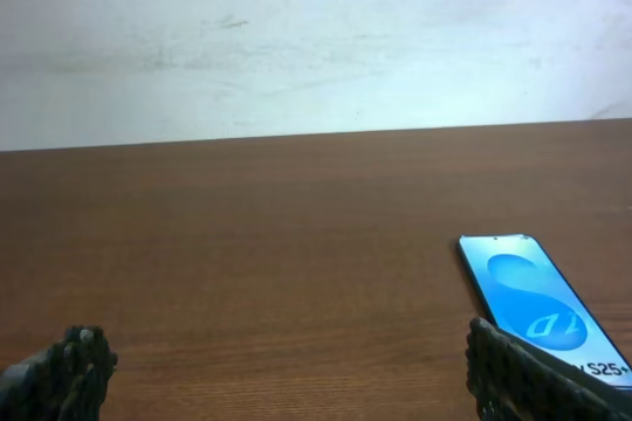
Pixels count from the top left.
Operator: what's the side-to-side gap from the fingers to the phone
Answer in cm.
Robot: right by 19.3cm
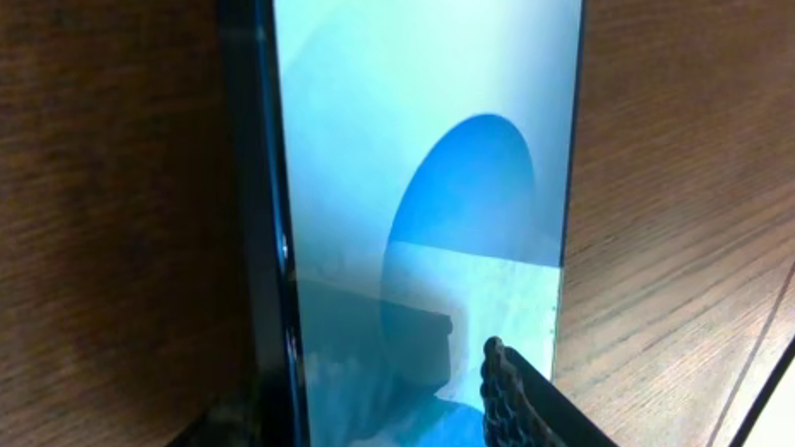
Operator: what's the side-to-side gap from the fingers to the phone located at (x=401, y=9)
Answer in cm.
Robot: right by 0.2cm
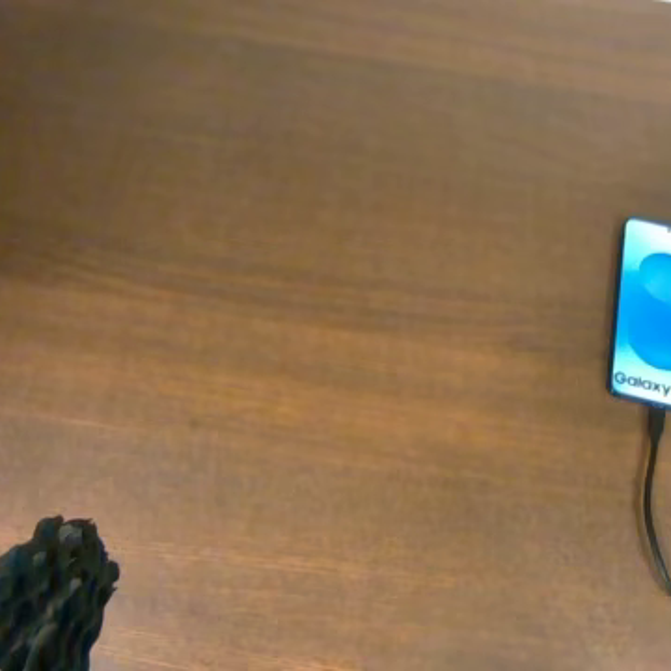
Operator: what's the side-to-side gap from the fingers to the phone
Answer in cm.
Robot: right by 19.4cm
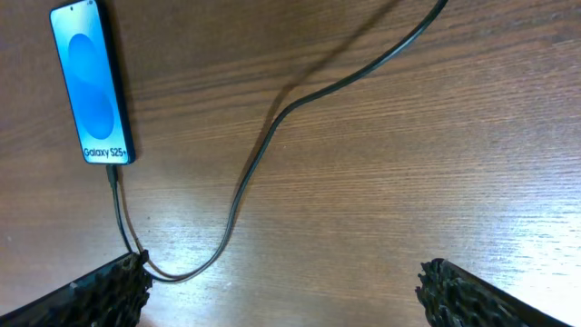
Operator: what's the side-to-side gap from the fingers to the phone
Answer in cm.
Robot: left by 20.3cm
